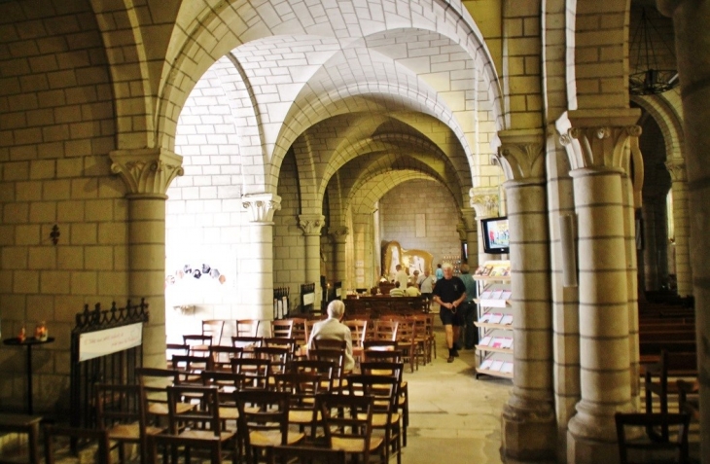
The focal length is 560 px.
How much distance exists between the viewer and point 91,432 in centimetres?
277

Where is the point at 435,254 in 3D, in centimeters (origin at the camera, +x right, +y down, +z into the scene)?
(391, 109, 2716)

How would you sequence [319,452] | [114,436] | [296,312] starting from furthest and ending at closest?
[296,312] → [114,436] → [319,452]

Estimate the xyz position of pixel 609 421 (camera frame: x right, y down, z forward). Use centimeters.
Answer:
(198, 148, 433)

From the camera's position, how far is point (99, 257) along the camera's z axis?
6.24 meters

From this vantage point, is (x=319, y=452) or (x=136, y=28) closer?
(x=319, y=452)

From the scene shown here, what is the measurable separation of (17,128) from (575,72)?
6.19 meters

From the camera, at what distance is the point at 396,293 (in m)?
14.5

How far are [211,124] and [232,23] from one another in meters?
3.54

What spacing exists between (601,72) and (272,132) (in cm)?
647

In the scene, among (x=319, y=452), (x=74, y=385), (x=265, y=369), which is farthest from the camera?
(x=265, y=369)

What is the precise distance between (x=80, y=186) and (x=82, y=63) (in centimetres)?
138

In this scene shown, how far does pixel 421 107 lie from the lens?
1117 centimetres

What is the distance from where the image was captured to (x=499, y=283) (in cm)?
794

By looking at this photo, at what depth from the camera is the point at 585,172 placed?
4.52 meters

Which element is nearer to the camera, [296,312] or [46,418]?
[46,418]

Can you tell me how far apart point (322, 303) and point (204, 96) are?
6901 millimetres

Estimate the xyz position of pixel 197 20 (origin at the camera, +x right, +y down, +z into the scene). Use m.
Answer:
(-1.81, -2.43, 6.41)

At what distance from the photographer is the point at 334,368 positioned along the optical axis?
4.82 meters

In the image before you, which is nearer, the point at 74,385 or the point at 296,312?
the point at 74,385

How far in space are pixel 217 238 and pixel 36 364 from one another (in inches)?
184

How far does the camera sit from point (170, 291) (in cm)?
1062

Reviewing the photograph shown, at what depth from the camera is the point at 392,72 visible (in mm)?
9641
